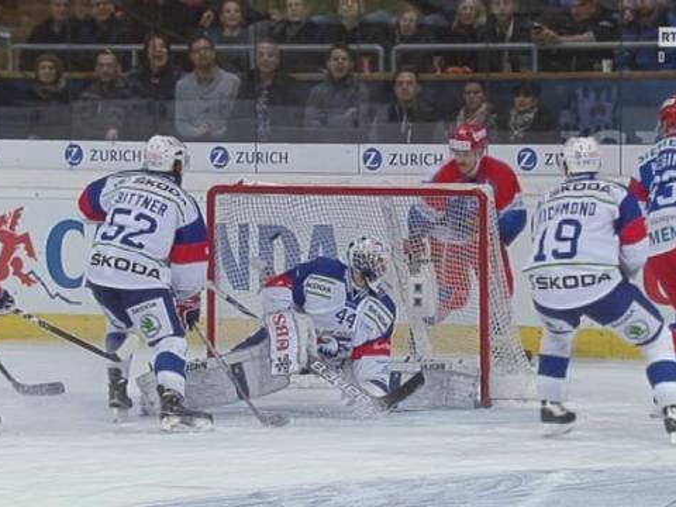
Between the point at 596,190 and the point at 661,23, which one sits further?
the point at 661,23

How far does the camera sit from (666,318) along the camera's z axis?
60.4 feet

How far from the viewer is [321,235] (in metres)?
17.0

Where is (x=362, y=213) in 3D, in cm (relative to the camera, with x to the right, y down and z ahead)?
(10, -17, 1695)

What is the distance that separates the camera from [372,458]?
13726 millimetres

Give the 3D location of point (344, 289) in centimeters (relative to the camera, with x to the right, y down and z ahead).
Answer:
(2, 14, 1557)

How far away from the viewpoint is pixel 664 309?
18405 mm

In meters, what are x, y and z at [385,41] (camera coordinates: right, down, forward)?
(0.23, -1.05, 20.05)

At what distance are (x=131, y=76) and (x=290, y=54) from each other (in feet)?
3.24

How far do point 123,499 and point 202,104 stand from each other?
8377 millimetres

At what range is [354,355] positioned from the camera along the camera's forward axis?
1555 cm

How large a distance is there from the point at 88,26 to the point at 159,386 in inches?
258

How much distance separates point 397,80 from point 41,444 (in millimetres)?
5927

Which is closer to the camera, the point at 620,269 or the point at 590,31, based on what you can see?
the point at 620,269

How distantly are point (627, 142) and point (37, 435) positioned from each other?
197 inches

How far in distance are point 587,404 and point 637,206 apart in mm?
2183

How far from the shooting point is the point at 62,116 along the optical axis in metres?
20.8

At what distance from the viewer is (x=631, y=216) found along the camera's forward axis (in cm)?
1429

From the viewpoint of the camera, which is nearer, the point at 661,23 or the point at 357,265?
the point at 357,265

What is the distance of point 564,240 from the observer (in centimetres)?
1430

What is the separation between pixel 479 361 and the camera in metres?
16.2
